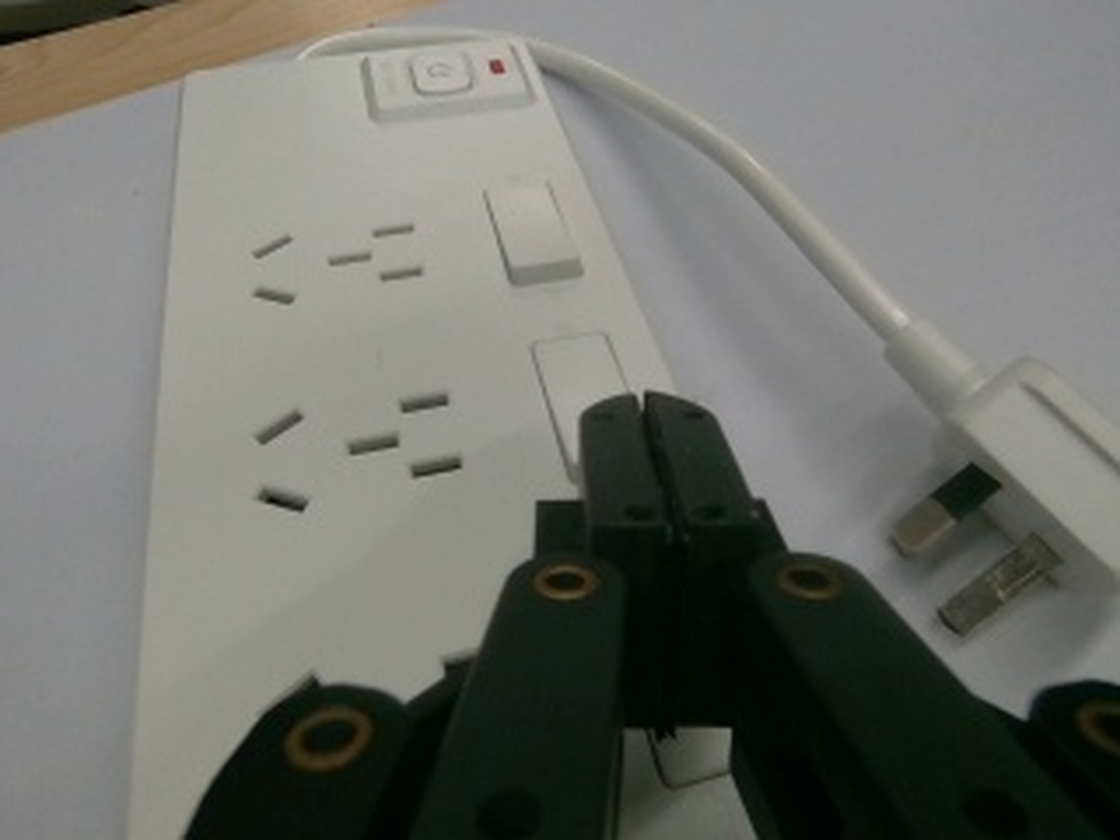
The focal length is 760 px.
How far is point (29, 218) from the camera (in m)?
0.186
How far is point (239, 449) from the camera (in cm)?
11.8
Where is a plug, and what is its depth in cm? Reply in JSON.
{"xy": [1097, 512], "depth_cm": 10.8}
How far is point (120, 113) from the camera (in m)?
0.213
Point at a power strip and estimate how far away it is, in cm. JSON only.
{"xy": [407, 323], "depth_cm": 13.4}
